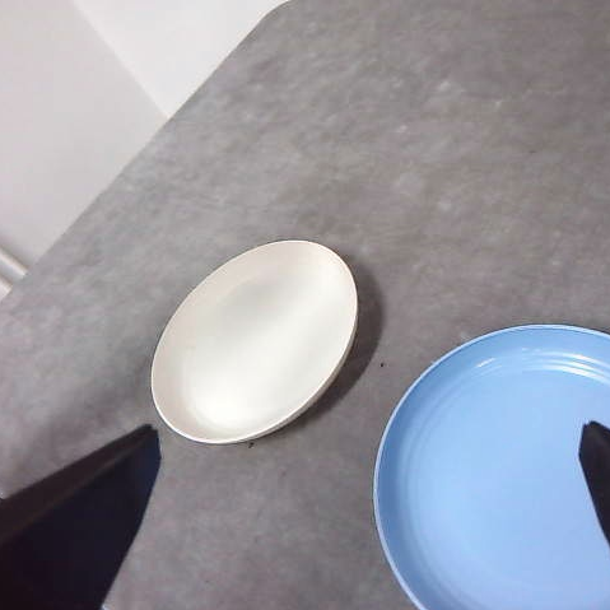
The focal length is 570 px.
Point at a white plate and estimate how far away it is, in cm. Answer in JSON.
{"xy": [259, 338], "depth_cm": 51.3}
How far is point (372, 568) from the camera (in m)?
0.364
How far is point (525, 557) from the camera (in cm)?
33.0
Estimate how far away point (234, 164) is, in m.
0.702
